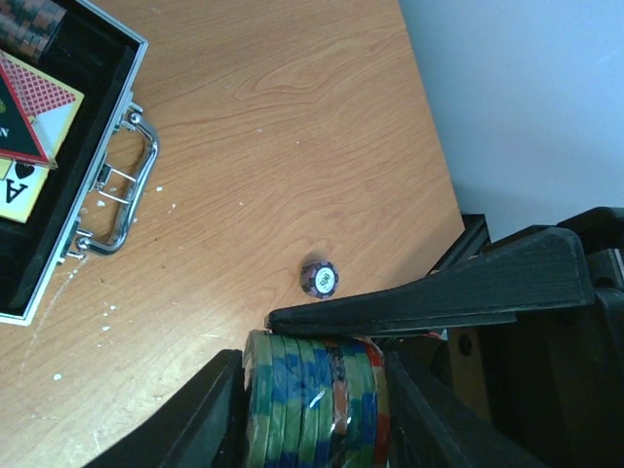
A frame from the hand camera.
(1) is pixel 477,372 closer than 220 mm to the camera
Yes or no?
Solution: yes
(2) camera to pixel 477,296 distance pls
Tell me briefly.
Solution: It's roughly 91 mm from the lens.
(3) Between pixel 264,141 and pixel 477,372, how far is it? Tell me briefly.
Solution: Roughly 298 mm.
